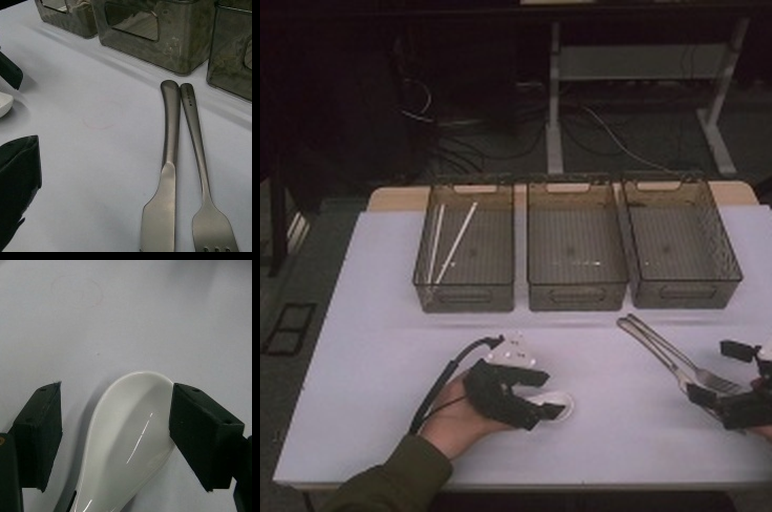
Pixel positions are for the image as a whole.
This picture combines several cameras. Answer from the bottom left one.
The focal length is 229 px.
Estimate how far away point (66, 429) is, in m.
0.119
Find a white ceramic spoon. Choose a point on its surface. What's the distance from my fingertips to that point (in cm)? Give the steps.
Where the fingertips would meet: pixel (115, 401), depth ≈ 11.4 cm
White ceramic spoon: pixel (126, 444), depth ≈ 10.1 cm
Ahead = object depth − fingertip depth = 10.1 − 11.4 = -1.3 cm
Right of the fingertips ≈ 0.4 cm
Down from the fingertips ≈ 1.8 cm
Total distance = √(ahead² + right² + down²) = √((-1.3)² + 0.4² + 1.8²) = 2.3 cm
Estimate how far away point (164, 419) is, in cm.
10.8
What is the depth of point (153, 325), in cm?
17.1
